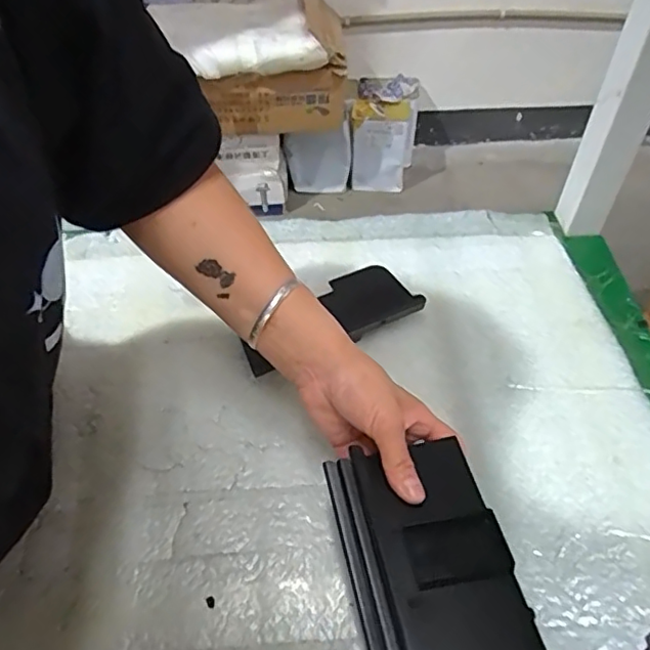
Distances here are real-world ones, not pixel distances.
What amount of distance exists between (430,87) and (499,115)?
270mm

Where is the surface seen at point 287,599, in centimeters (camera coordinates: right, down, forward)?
(-2.6, 18.8, 41.0)

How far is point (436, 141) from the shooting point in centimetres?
200.5

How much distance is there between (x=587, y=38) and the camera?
68.78 inches

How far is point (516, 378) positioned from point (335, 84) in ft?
3.956

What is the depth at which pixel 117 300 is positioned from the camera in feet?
1.921

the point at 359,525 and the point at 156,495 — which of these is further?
the point at 156,495

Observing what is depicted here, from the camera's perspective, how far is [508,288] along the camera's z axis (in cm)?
59.5

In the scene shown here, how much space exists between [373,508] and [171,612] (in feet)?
0.523

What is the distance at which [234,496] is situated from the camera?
459mm

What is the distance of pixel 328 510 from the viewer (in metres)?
0.451

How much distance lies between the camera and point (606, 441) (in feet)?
1.592

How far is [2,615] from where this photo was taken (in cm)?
41.1

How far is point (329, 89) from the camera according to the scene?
60.30 inches

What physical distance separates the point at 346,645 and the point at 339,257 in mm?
363

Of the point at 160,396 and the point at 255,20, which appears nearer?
the point at 160,396

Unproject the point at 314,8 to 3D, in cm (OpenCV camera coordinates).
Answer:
(-2.6, -81.9, 157.2)

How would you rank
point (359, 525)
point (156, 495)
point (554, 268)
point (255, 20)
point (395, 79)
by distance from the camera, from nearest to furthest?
1. point (359, 525)
2. point (156, 495)
3. point (554, 268)
4. point (255, 20)
5. point (395, 79)

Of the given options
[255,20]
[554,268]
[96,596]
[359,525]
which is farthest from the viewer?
[255,20]

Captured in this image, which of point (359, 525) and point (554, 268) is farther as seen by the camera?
point (554, 268)

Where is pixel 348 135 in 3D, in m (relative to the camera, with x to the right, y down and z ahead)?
(0.069, -0.553, 1.766)

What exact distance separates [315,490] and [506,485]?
14.8cm

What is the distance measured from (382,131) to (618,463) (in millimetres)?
1395
